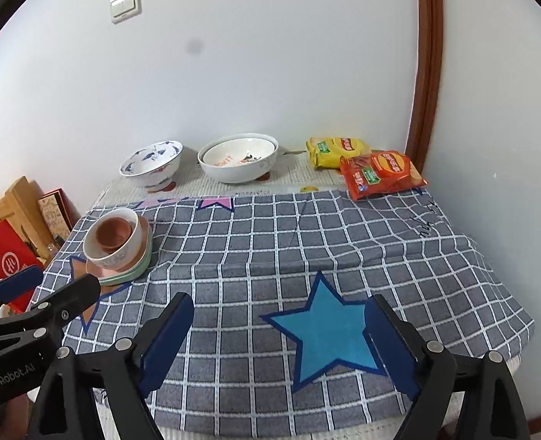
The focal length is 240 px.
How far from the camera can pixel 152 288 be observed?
33.7 centimetres

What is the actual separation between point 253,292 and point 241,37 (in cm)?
57.7

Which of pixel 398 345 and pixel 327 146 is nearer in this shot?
pixel 398 345

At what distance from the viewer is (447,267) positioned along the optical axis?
32.2 centimetres

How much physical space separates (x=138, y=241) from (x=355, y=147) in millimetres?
537

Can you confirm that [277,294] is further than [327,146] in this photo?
No

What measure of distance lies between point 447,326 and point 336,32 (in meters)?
0.68

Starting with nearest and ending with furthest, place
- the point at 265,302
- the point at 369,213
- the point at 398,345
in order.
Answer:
the point at 398,345 < the point at 265,302 < the point at 369,213

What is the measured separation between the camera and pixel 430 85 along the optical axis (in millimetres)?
486

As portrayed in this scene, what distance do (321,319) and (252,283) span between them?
11.4 centimetres

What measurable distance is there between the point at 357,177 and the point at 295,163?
0.638 feet

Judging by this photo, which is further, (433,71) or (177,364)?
(433,71)

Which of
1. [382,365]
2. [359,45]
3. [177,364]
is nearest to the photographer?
[382,365]

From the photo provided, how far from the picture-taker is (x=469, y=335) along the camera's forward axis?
224mm

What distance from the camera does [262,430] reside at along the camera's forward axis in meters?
0.19

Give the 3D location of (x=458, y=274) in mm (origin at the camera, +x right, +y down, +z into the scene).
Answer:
(318, 89, 304)

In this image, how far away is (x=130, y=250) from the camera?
34.2 cm

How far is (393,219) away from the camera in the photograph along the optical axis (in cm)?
42.0

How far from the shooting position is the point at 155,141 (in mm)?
620

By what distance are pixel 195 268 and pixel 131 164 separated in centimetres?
42.0

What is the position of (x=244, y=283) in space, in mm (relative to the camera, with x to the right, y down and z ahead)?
(-39, 92, 342)

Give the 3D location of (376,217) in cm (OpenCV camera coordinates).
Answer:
(20.1, -0.6, 42.3)

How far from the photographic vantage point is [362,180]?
0.45 m
